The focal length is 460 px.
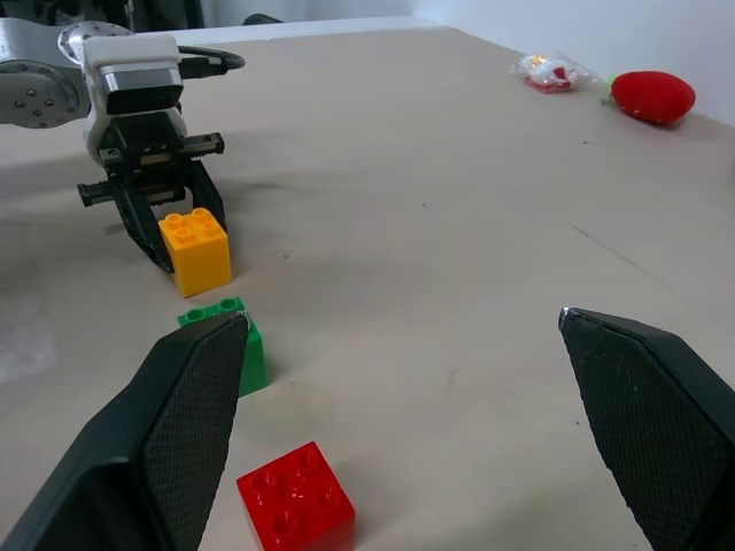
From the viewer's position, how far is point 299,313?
262 millimetres

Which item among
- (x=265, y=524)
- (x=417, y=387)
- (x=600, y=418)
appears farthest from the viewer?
(x=417, y=387)

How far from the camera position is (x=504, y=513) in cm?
17.7

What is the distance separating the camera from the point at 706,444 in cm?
6.0

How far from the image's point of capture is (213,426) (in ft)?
0.254

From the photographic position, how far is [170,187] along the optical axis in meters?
0.310

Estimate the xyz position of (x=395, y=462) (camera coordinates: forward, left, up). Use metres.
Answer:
(0.195, -0.015, -0.080)

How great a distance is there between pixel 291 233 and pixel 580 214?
23.3cm

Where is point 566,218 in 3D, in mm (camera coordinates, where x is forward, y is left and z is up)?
(361, -164, 45)

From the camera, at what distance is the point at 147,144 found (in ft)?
0.930

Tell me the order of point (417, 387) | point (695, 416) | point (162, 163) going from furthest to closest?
point (162, 163)
point (417, 387)
point (695, 416)

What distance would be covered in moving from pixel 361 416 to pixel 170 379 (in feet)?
0.512

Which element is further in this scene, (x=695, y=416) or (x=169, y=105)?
(x=169, y=105)

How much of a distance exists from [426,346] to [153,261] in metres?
0.170

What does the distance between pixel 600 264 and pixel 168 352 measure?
0.312m

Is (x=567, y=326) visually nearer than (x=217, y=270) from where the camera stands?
Yes

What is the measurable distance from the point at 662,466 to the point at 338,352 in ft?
0.596

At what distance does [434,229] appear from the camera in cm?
33.6

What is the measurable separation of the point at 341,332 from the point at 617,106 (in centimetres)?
54.0

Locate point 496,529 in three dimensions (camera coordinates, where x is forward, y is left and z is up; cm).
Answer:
(17.3, -5.2, -9.8)

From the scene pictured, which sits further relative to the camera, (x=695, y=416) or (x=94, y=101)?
(x=94, y=101)

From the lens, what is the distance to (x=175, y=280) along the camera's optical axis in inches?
10.81

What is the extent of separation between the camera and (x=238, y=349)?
0.306 ft
